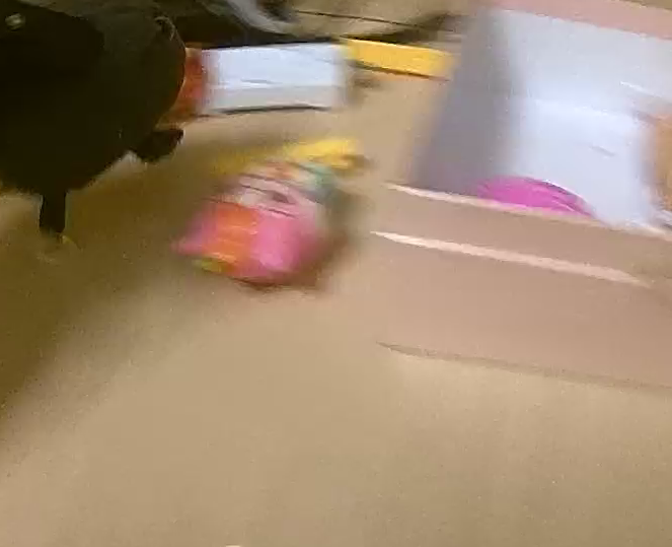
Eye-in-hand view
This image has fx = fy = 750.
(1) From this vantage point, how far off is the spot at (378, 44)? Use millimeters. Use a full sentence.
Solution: Along the camera's viewing axis, the spot at (378, 44) is 428 millimeters out.
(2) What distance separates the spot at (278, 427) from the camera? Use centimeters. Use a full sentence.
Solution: The distance from the camera to the spot at (278, 427) is 25.3 centimeters.
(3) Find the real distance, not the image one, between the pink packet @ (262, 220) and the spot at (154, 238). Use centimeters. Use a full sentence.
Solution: The pink packet @ (262, 220) and the spot at (154, 238) are 7.1 centimeters apart.
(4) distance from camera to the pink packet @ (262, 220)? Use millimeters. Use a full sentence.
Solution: Relative to the camera, the pink packet @ (262, 220) sits at a depth of 282 millimeters.
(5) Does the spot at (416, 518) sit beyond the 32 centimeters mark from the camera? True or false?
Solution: false
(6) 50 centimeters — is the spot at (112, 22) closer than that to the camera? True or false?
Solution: true
